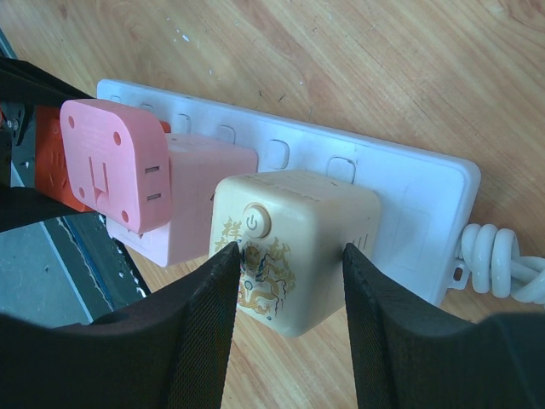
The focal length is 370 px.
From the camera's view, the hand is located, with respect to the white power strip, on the left.
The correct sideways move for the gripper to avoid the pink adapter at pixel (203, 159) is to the right.
